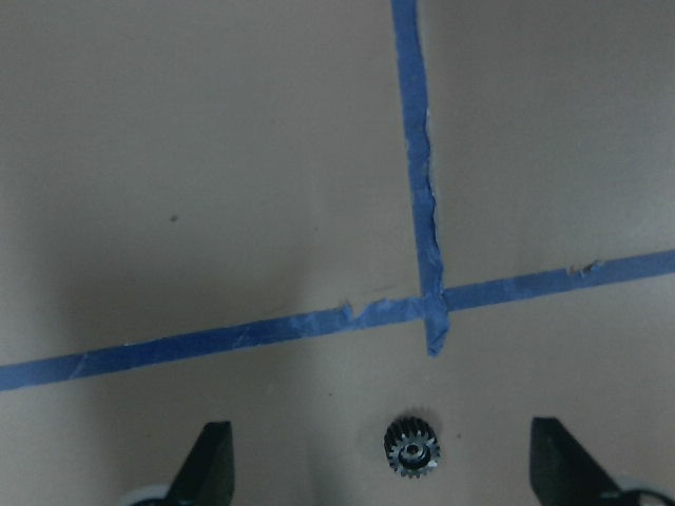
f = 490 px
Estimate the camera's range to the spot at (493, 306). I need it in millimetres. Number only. 196
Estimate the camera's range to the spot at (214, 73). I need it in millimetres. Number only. 168
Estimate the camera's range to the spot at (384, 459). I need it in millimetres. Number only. 208
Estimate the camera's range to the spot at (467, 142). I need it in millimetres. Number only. 180
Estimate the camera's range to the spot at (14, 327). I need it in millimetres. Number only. 182
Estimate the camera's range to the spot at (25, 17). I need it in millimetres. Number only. 159
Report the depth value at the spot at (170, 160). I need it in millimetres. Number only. 173
